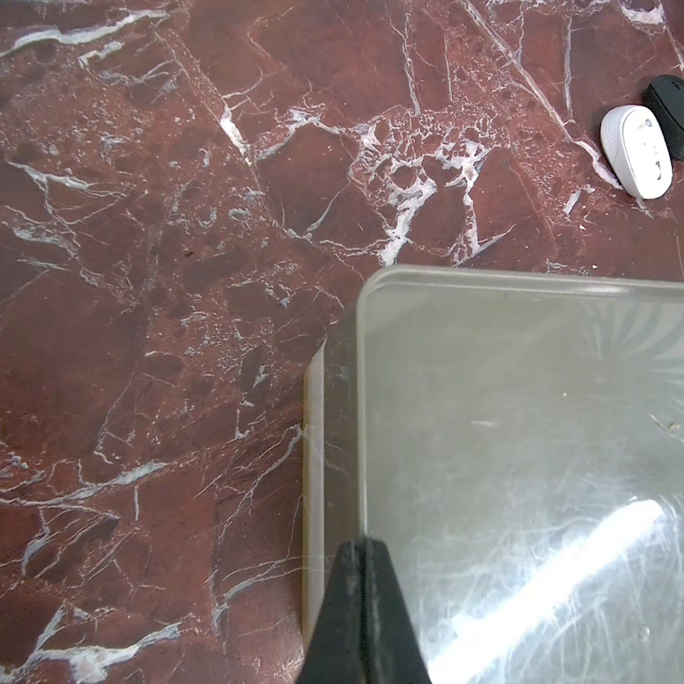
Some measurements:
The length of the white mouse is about 95 mm.
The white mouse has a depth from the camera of 391 mm.
